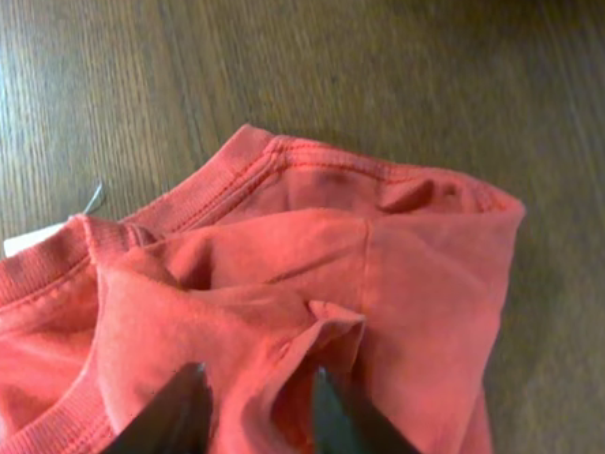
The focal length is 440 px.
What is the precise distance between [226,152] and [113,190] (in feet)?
0.159

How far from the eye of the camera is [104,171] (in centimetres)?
17.3

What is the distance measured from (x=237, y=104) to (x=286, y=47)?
0.035 meters

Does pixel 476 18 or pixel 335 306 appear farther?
pixel 476 18

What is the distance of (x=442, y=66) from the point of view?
200 millimetres

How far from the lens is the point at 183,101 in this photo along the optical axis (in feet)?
0.598

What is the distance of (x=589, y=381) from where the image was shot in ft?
0.603

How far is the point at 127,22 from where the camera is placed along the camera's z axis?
18.5 centimetres

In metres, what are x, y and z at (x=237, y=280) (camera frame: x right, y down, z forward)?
(-0.020, 0.016, 0.135)

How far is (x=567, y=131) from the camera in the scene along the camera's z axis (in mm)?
202

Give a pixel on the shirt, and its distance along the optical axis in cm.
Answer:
(399, 254), 13.1 cm

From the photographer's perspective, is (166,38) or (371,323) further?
(166,38)

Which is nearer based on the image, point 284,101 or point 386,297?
point 386,297

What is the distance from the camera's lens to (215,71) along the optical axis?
0.612 feet

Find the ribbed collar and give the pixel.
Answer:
[33,286]

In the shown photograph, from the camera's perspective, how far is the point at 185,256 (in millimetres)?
137

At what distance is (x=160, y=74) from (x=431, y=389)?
15.7cm

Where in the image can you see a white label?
[33,239]

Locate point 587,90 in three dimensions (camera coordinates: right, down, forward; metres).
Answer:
(0.126, -0.060, 0.207)

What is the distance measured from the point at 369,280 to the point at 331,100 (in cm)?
9.3
